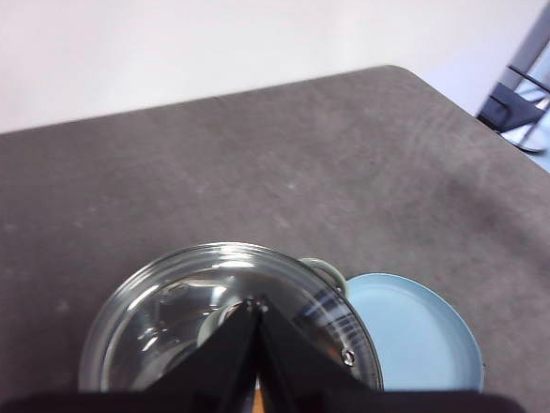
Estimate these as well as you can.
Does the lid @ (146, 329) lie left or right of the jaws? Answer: Left.
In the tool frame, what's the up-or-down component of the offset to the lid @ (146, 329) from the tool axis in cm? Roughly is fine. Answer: 15 cm down.
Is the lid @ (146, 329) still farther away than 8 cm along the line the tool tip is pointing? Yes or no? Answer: Yes.
